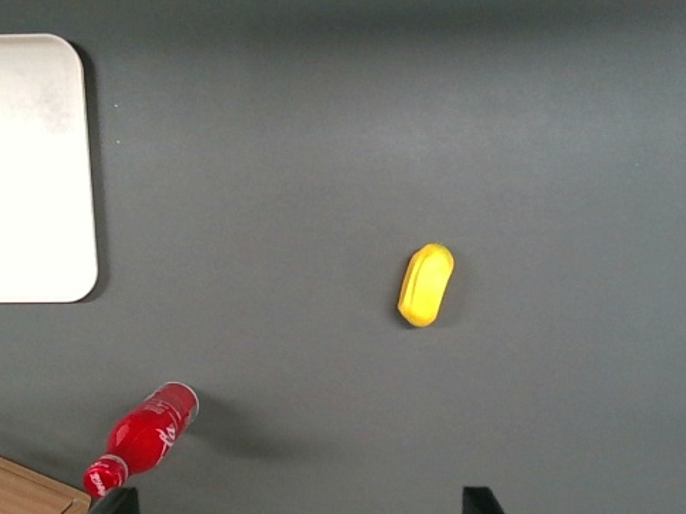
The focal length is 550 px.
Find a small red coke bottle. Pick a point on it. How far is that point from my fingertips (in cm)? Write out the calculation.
Where the fingertips would meet: at (294, 498), depth ~ 15.5 cm
Small red coke bottle: at (144, 436), depth ~ 48.3 cm
Ahead = object depth - fingertip depth = 48.3 - 15.5 = 32.8 cm
Right of the fingertips ~ -15.4 cm
Down from the fingertips ~ 5.8 cm
Total distance = sqrt(ahead**2 + right**2 + down**2) = sqrt(32.8**2 + (-15.4)**2 + 5.8**2) = 36.7 cm
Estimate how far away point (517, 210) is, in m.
0.56
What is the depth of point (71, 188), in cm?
56.1
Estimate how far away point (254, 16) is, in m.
0.54
